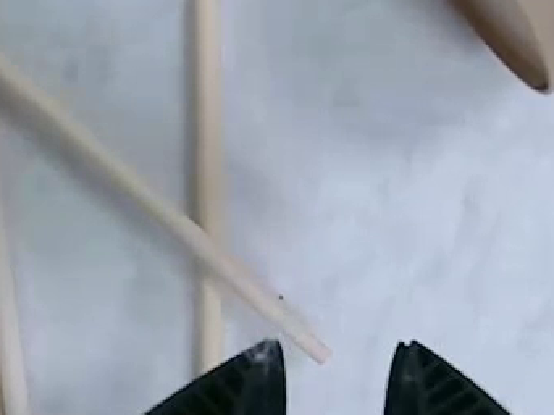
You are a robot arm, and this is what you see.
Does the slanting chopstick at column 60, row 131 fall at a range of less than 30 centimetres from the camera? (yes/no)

yes

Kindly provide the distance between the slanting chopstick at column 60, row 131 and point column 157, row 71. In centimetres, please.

Roughly 2.6 centimetres in a straight line.

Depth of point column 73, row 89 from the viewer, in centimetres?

Somewhere near 16.9 centimetres.

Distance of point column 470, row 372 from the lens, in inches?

Looks like 6.8 inches.

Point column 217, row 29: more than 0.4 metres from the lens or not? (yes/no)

no

